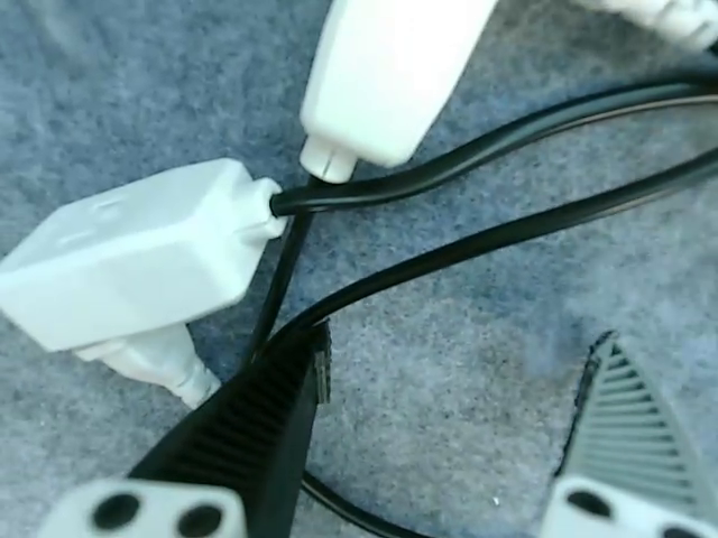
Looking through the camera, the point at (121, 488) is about 3.0 in away.
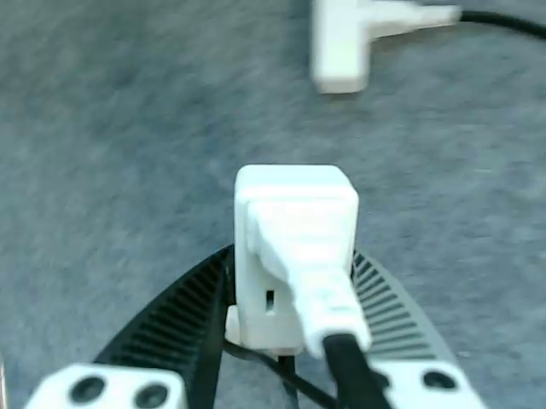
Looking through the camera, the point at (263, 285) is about 4.6 in away.
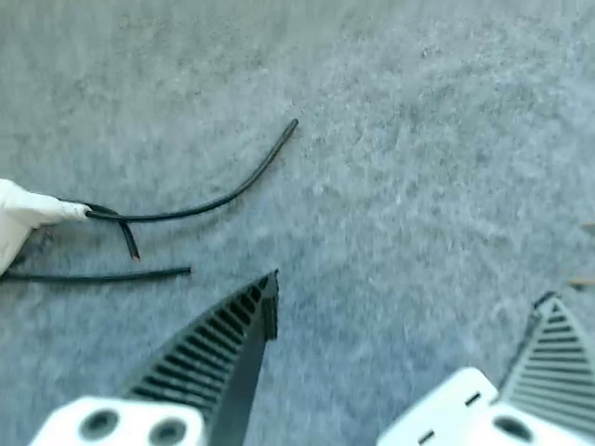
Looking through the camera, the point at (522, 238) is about 7.9 in away.
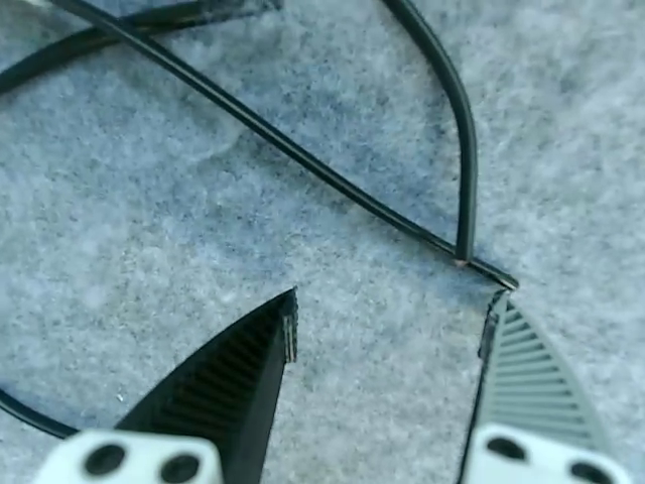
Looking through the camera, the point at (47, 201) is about 5.9 in away.
